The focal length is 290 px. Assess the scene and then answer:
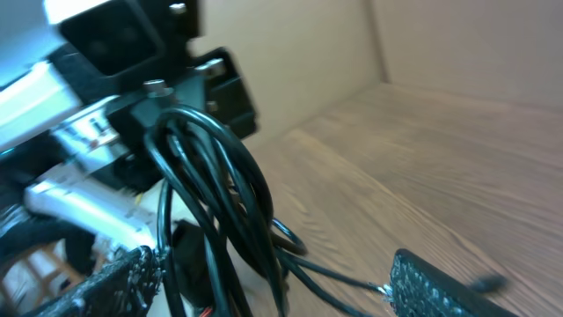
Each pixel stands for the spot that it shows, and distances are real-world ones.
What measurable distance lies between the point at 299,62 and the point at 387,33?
30.6 centimetres

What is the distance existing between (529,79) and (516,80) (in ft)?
0.082

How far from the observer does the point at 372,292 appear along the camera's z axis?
41.1cm

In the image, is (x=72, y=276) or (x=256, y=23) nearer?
(x=256, y=23)

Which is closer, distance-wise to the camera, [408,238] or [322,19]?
[408,238]

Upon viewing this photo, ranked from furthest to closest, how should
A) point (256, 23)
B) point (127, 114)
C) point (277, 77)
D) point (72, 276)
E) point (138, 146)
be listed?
1. point (72, 276)
2. point (277, 77)
3. point (256, 23)
4. point (138, 146)
5. point (127, 114)

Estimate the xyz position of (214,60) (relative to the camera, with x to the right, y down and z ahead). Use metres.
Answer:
(-0.047, -0.069, 0.205)

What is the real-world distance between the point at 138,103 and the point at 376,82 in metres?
1.054

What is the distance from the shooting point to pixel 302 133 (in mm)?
978

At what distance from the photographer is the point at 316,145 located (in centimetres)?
86.1

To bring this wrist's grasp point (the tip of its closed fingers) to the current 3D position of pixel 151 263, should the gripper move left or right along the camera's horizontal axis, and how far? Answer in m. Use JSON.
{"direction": "left", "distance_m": 0.037}

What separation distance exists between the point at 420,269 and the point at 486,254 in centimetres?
41.7

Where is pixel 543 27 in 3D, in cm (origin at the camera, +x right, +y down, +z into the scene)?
(50.0, -24.5, 53.9)

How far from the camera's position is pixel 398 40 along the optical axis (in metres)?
0.916

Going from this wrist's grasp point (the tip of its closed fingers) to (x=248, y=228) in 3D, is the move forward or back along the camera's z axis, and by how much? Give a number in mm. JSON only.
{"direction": "forward", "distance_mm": 21}

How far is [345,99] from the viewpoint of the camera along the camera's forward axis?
1.081m

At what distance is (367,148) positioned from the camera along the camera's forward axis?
739 millimetres

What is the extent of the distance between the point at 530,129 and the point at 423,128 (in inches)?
8.10

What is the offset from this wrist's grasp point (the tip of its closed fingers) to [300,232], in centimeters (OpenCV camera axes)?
(4.3, 11.7, 48.0)

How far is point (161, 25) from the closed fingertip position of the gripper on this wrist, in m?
0.148

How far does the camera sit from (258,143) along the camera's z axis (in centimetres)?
104.6

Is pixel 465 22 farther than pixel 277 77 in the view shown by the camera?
No

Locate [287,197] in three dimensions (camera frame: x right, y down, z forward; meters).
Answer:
(0.020, 0.099, 0.698)

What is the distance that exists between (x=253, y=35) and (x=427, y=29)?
1.694 ft

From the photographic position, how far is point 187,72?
0.194m

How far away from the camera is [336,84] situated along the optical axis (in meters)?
1.056

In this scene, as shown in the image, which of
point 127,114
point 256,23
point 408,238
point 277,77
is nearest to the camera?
point 127,114
